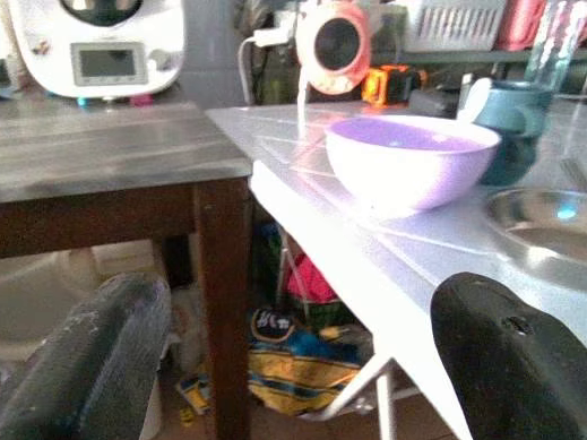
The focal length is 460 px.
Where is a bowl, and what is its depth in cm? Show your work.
Position in the image: (404, 164)
Edge pixels: (331, 166), (488, 166)
Apparent span = 488 - 331 = 157 px
Physical span ~ 12.0 cm
Depth = focal length * physical span / apparent span = 460 * 12.0 / 157 = 35.2 cm
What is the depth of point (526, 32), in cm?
91.0
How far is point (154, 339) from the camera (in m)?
0.09
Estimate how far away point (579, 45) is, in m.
1.00
